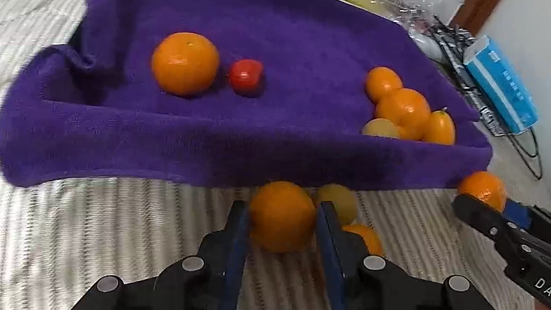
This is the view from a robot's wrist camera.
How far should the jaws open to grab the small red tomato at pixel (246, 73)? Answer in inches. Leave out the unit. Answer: 0.9
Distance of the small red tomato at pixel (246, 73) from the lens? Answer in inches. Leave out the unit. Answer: 6.9
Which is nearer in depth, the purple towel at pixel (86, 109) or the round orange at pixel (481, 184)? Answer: purple towel
